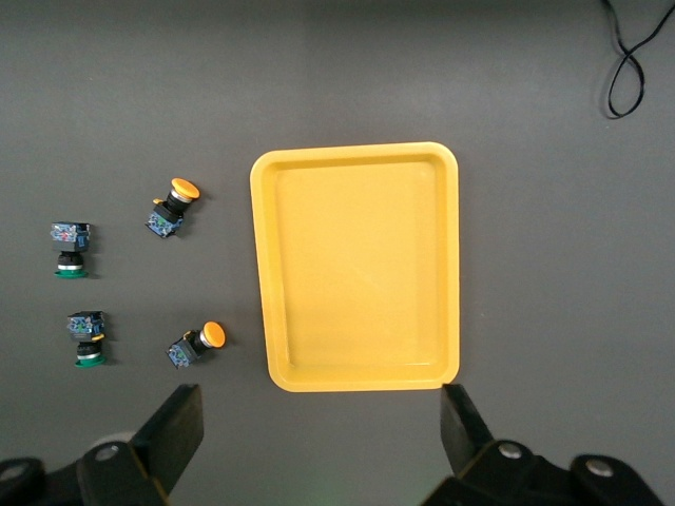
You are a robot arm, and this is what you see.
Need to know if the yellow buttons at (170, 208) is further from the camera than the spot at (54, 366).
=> No.
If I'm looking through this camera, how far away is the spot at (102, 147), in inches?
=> 22.2 inches.
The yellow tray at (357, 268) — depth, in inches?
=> 22.4 inches.
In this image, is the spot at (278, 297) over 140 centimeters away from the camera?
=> No.
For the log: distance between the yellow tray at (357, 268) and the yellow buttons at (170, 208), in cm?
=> 26.6 centimeters.
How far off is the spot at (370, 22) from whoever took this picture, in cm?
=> 51.0 centimeters.
